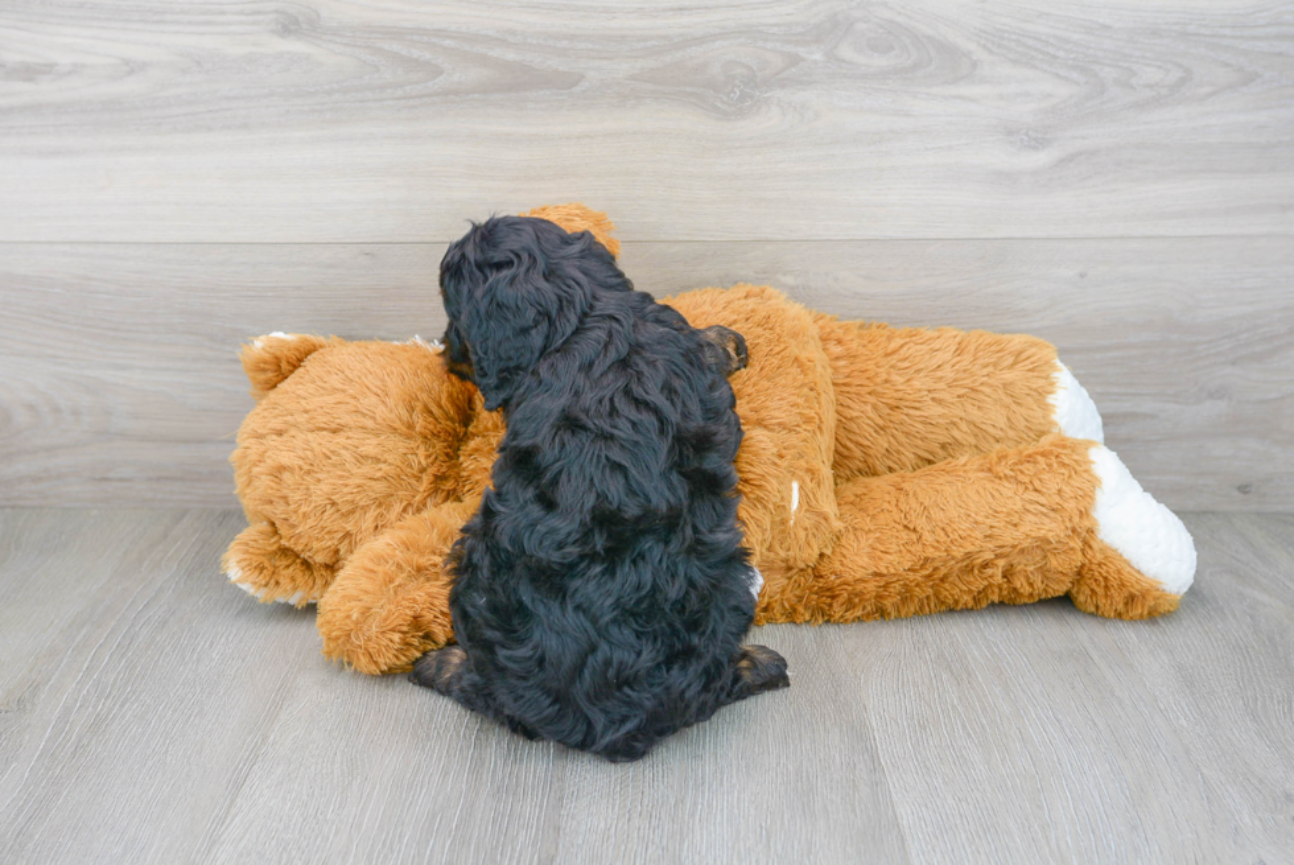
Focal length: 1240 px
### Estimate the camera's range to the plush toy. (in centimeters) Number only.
77.8

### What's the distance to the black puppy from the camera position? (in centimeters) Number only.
66.4

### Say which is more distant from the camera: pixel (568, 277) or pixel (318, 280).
pixel (318, 280)

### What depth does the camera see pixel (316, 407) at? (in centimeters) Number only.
80.4

